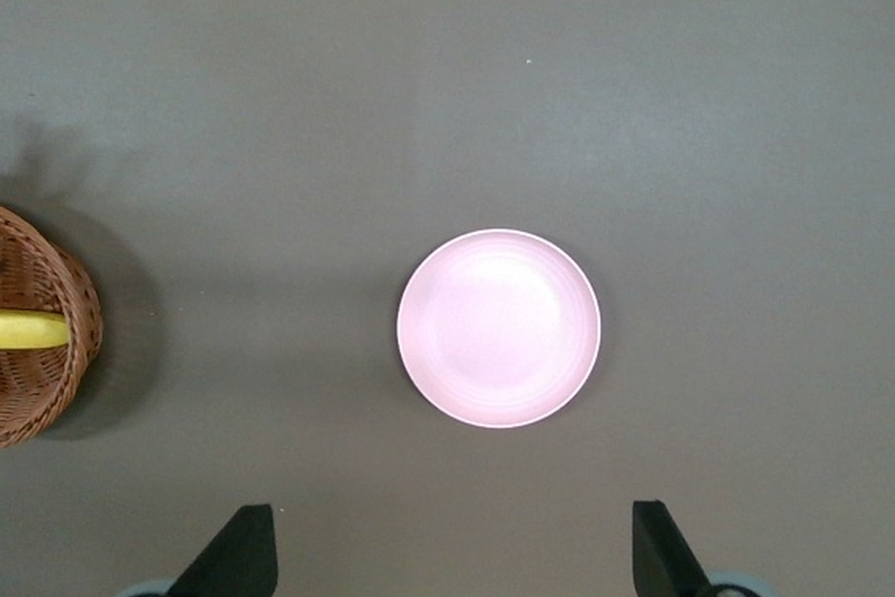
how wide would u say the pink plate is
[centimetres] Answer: 19.4 cm.
